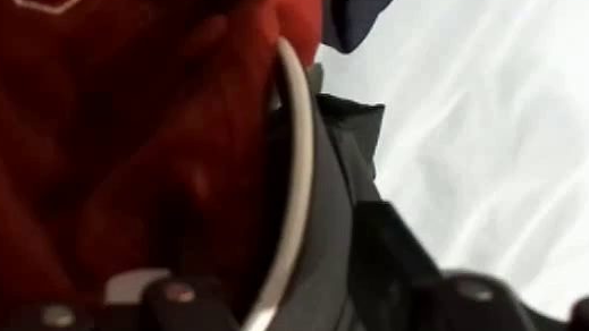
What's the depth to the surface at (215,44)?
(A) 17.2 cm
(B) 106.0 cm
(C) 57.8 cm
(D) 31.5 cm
(A)
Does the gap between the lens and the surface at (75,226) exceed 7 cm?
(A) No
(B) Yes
(B)
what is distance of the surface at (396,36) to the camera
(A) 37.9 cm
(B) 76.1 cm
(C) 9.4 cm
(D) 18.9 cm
(A)
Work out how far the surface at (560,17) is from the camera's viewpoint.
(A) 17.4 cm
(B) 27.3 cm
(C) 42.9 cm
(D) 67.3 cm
(C)
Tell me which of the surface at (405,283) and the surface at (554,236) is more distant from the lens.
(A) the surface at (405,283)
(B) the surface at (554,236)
(B)
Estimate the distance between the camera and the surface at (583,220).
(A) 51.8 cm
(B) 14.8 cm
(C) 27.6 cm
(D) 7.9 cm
(A)
